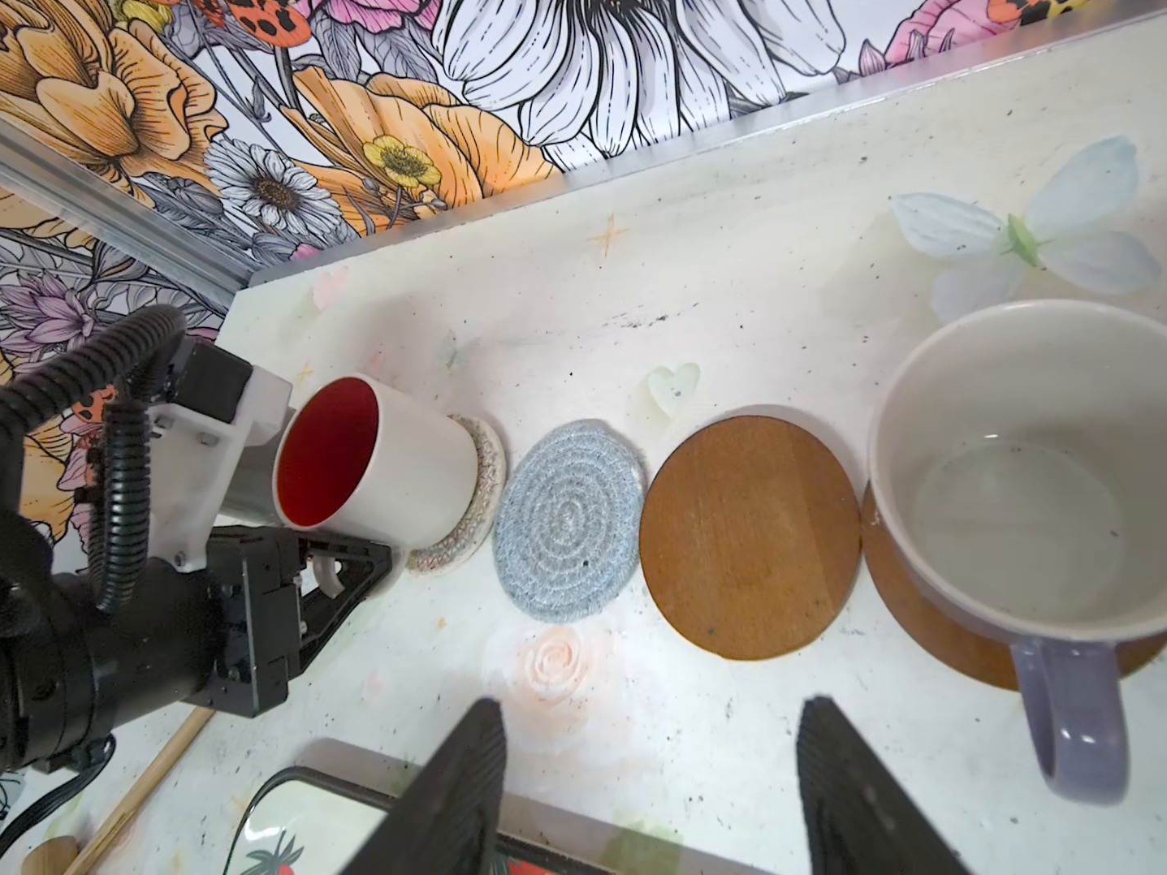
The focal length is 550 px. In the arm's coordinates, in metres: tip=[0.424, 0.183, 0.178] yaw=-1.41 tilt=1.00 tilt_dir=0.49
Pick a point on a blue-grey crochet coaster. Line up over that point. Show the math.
Blue-grey crochet coaster: at (570, 511)
Spot straight below the gripper: (824, 709)
Error right in the picture: about -0.128 m
Error up in the picture: about 0.097 m
Picture right, in the arm's axes = (cos(yaw), sin(yaw)) = (cos(-1.41), sin(-1.41)) = (0.160, -0.987)
Picture up, in the arm's axes = (-sin(yaw), cos(yaw)) = (0.987, 0.160)
Move = error right * picture right + error up * picture up = -0.128 * (0.160, -0.987) + 0.097 * (0.987, 0.160) = (0.075, 0.142) m
Goal = tip + move = (0.424, 0.183) + (0.075, 0.142) = (0.499, 0.325) m
Distance to move = sqrt(0.075^2 + 0.142^2) = 0.161 m
Lined up before the move (within 0.02 m)? 0.161 >= 0.02, so no
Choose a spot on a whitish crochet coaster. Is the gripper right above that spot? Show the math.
Whitish crochet coaster: at (434, 558)
Spot straight below the gripper: (824, 709)
Error right in the picture: about -0.231 m
Error up in the picture: about 0.082 m
Picture right, in the arm's axes = (cos(yaw), sin(yaw)) = (cos(-1.41), sin(-1.41)) = (0.160, -0.987)
Picture up, in the arm's axes = (-sin(yaw), cos(yaw)) = (0.987, 0.160)
Move = error right * picture right + error up * picture up = -0.231 * (0.160, -0.987) + 0.082 * (0.987, 0.160) = (0.044, 0.241) m
Goal = tip + move = (0.424, 0.183) + (0.044, 0.241) = (0.468, 0.424) m
Distance to move = sqrt(0.044^2 + 0.241^2) = 0.245 m
Lined up (within 0.02 m)? 0.245 >= 0.02, so no
